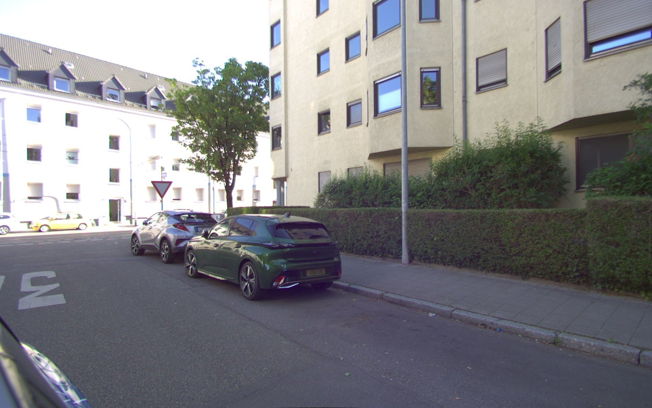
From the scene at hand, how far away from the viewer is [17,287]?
673 cm

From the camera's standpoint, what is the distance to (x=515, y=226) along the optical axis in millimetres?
6397

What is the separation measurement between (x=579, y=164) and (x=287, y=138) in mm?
12542

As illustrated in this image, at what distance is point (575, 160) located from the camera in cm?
833

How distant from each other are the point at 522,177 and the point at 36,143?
1344 inches

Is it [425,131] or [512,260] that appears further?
[425,131]

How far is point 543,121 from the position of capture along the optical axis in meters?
8.70

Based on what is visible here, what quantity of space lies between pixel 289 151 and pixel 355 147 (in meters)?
4.69

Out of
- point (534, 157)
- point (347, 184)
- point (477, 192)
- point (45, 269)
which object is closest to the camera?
point (534, 157)

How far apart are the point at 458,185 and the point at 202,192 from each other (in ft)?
112

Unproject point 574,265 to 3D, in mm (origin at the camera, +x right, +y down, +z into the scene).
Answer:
(4427, 1061, 5926)

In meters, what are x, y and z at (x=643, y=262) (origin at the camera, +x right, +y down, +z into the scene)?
(4.66, 0.83, 4.90)

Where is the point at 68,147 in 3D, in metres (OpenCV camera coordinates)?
(-21.53, -4.56, 28.90)

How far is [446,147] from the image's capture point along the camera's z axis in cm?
1074

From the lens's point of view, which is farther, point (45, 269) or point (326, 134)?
point (326, 134)

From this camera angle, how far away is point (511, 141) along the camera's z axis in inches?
300

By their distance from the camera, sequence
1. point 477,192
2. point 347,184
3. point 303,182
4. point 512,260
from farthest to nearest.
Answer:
point 303,182 → point 347,184 → point 477,192 → point 512,260

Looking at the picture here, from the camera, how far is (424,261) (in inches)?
315

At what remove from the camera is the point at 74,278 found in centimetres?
754

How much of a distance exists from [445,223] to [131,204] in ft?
107

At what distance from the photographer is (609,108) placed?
702cm

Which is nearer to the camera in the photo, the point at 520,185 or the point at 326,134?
the point at 520,185

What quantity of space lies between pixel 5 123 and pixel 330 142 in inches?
1068
